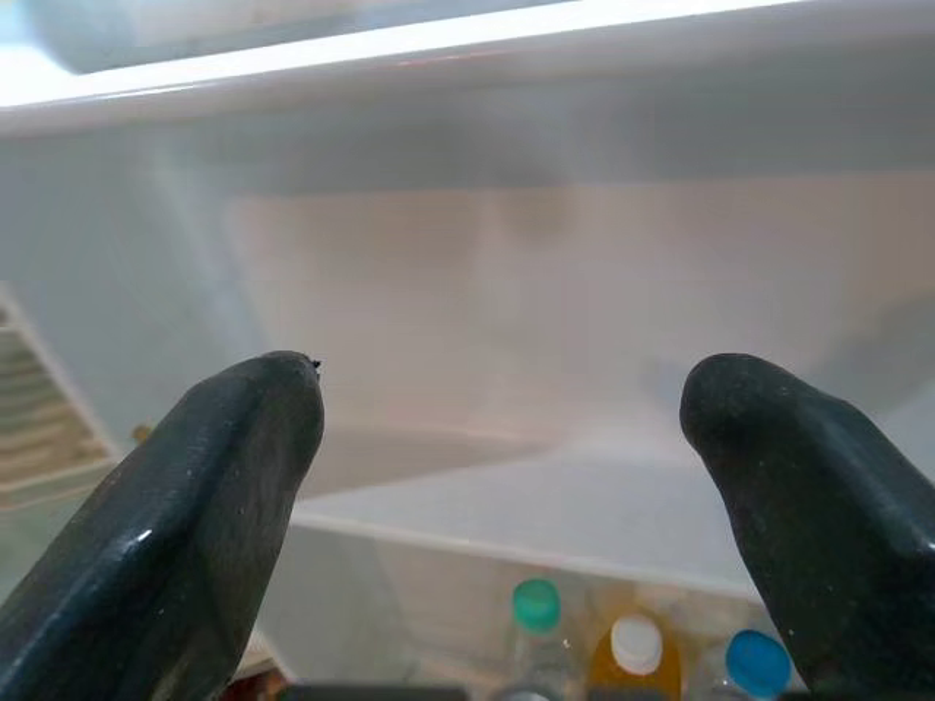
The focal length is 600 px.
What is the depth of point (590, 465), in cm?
29.6
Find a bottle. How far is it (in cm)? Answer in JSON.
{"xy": [634, 657], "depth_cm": 34.3}
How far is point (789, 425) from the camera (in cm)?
7.5
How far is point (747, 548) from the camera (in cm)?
8.6
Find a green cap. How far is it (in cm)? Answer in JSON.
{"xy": [536, 605], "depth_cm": 37.7}
